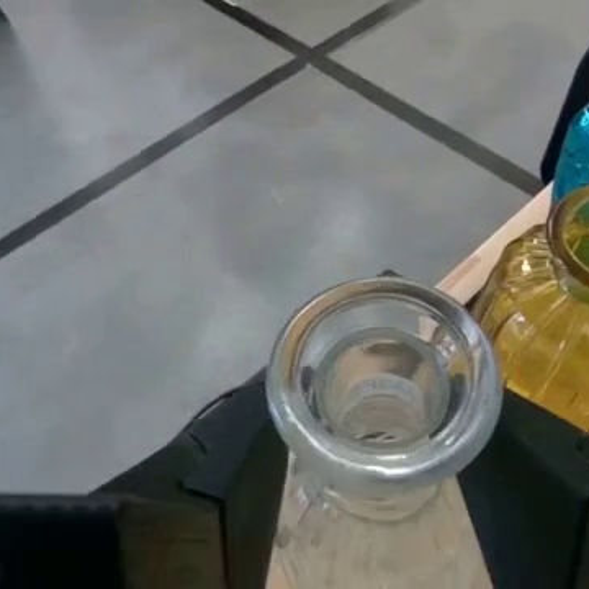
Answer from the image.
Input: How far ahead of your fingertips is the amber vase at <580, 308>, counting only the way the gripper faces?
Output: 31 mm
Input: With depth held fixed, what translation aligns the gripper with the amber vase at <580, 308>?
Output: Right by 55 mm / up by 6 mm
